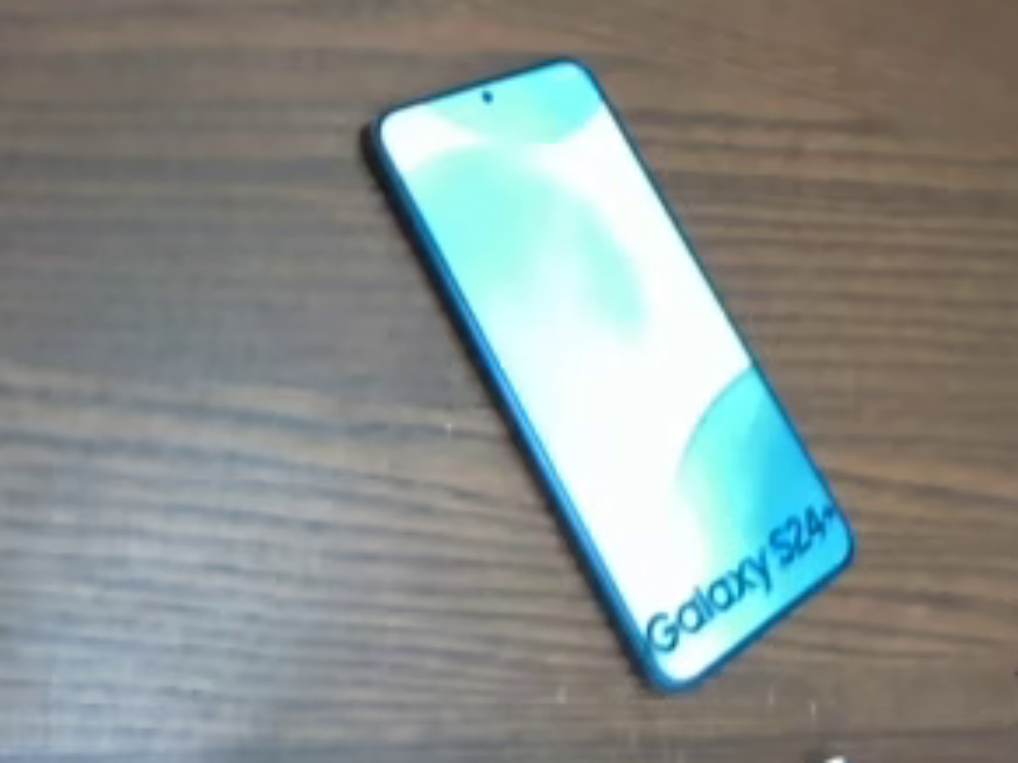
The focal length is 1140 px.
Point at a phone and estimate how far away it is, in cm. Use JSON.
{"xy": [690, 495], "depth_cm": 28.6}
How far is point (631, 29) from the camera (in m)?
0.359
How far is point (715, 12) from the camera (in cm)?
38.2
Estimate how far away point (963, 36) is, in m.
0.442
